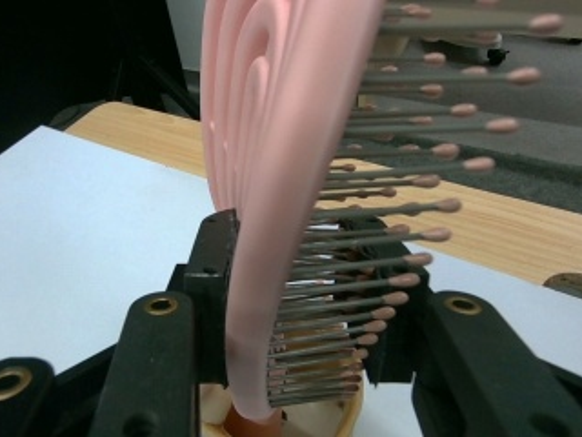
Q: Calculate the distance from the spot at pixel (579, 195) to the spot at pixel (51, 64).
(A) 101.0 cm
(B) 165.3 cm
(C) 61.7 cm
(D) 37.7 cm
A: B
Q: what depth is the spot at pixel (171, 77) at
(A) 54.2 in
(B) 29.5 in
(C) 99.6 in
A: A
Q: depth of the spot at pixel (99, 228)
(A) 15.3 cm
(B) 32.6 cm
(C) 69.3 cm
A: B
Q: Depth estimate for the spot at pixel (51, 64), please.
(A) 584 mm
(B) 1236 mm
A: B
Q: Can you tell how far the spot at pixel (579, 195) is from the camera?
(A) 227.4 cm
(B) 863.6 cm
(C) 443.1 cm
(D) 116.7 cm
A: D
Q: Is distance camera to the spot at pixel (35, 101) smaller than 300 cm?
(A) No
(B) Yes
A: B
